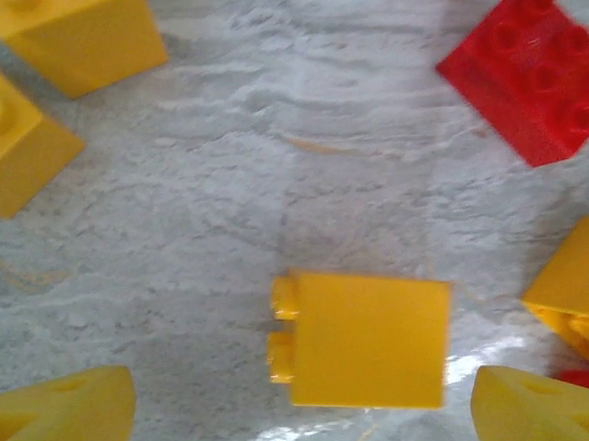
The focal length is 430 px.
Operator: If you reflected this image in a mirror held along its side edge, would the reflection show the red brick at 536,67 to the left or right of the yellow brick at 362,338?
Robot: left
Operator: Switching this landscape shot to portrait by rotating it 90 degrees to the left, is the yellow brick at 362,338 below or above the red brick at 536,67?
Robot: below
